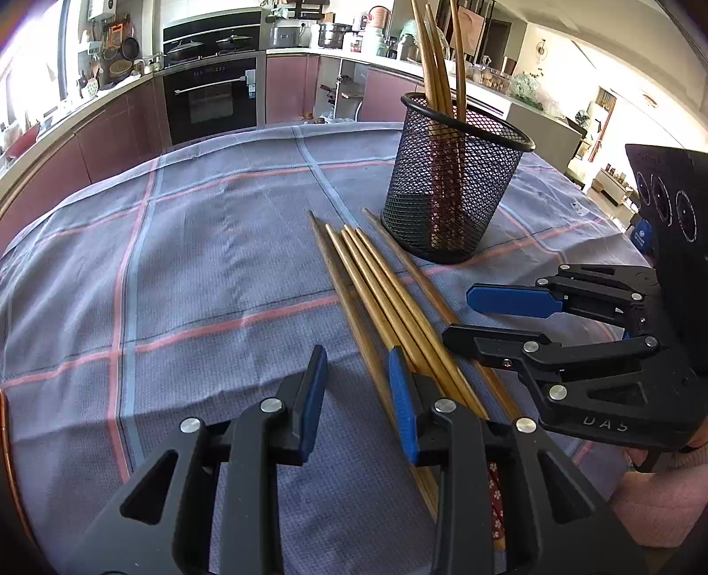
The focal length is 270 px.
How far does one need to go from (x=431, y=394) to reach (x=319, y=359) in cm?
4.7

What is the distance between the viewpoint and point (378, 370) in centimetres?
12.5

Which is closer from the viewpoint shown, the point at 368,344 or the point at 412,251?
the point at 368,344

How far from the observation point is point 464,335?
0.12m

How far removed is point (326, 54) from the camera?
1.25 meters

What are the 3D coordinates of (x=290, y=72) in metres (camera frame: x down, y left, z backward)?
(-1.689, 0.525, -1.613)

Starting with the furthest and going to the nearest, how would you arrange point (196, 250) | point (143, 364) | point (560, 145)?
point (560, 145) → point (196, 250) → point (143, 364)

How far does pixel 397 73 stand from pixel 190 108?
166.4 centimetres

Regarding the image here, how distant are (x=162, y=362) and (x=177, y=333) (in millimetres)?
18

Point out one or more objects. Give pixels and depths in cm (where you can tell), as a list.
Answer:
- checked tablecloth (186, 266): 14.8 cm
- upright mesh holder (452, 199)

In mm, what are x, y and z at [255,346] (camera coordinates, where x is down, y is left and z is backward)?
(30, 49, -125)

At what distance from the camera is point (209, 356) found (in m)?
0.12

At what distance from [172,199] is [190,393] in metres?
0.17

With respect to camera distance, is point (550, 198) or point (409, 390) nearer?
point (409, 390)

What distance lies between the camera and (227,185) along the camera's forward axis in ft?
0.67

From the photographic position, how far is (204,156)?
0.23 m

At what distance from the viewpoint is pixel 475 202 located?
147mm

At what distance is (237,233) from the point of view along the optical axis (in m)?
0.17
